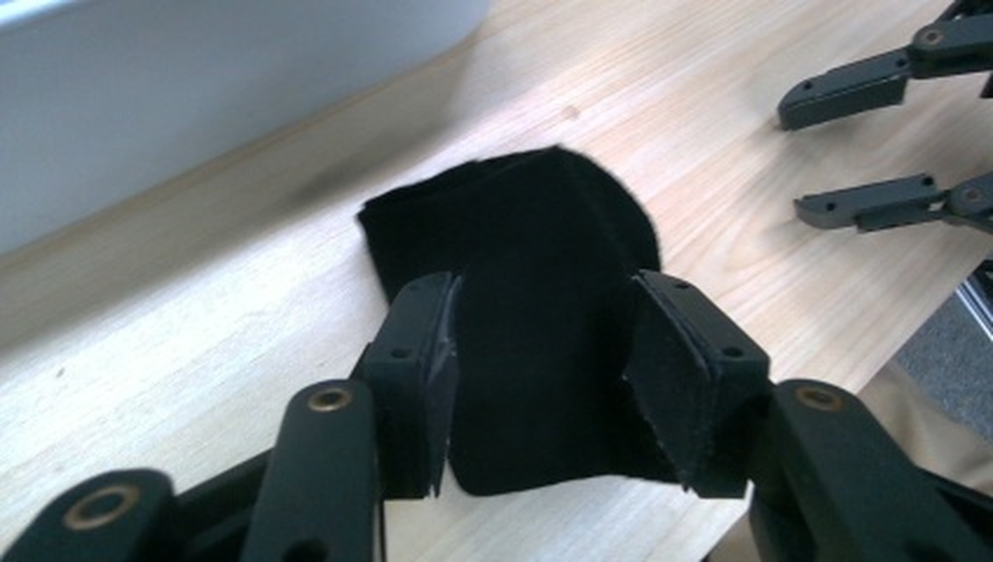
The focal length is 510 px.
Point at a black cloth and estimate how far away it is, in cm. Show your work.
Location: (525, 221)
Opposite edges: (485, 162), (589, 475)
Apparent span = sqrt((589 - 485)**2 + (475 - 162)**2) = 330 px
Actual span ~ 10.7 cm
Depth = focal length * actual span / apparent span = 510 * 10.7 / 330 = 16.5 cm
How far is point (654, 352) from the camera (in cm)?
9.3
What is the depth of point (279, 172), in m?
0.156
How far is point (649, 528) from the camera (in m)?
0.170
